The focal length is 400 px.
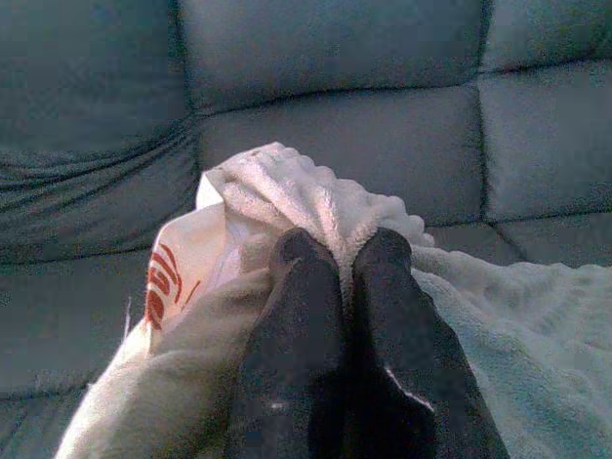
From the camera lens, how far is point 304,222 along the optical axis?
10.4cm

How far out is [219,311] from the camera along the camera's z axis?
0.093 meters

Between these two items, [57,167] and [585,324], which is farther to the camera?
[57,167]

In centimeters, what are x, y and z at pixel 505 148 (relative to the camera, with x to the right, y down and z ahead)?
(37.5, -15.1, 74.3)

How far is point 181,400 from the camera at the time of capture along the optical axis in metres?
0.066

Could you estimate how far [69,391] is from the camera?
0.501 m

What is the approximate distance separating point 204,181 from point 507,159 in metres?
0.737

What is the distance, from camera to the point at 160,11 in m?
0.662

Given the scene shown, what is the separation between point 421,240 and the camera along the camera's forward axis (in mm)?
137

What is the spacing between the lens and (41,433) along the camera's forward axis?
44.7 centimetres

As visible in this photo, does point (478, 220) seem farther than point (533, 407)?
Yes

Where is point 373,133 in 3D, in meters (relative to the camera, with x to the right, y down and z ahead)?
(0.125, -0.177, 0.735)

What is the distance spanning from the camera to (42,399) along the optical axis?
0.495 metres

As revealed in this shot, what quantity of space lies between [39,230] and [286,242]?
2.548 ft

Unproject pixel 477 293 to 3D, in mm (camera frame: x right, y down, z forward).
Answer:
(59, 22, 135)

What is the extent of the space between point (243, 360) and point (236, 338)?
0.025m

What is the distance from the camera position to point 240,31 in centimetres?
66.8

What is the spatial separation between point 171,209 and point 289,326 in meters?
0.737

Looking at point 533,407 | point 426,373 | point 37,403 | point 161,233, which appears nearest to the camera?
point 426,373

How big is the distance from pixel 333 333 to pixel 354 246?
34 millimetres

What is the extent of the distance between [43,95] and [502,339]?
0.768m

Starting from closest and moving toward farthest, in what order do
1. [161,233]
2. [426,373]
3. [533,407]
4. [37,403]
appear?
[426,373] < [533,407] < [161,233] < [37,403]

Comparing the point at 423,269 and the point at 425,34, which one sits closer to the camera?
the point at 423,269
